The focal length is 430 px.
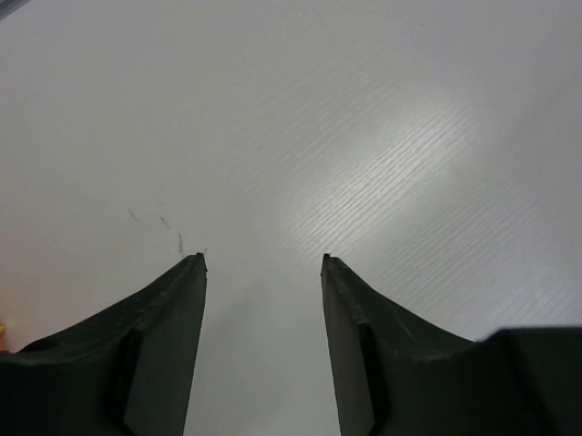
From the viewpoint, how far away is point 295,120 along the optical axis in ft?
1.02

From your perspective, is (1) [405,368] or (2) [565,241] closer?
(1) [405,368]

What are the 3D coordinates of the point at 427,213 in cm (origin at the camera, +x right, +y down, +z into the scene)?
(9.8, -0.4, 30.9)

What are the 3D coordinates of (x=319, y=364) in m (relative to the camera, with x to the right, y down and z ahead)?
(0.019, 0.100, 0.291)

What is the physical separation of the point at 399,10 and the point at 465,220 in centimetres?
16.7

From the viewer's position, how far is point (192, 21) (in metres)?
0.31

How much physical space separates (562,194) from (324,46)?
20.8 cm

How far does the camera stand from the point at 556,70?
0.33m

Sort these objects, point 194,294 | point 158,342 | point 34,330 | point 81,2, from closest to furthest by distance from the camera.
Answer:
point 158,342 < point 194,294 < point 34,330 < point 81,2

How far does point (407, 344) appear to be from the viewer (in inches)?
2.84

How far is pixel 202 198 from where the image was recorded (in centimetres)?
29.9

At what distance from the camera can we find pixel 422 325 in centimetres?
8.7

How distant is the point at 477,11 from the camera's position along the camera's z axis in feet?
1.08

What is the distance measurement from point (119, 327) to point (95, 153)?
0.24 m

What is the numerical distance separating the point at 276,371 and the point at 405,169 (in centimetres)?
16.9

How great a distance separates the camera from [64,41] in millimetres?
304

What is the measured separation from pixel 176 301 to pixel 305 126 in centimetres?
22.2

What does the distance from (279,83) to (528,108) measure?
189 millimetres

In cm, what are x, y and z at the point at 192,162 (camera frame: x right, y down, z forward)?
(-7.0, -3.9, 30.1)

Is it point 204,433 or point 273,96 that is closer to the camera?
point 204,433

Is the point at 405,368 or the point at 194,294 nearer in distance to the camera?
the point at 405,368

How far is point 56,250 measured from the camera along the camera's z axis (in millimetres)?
287

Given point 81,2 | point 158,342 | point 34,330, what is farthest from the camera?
point 81,2
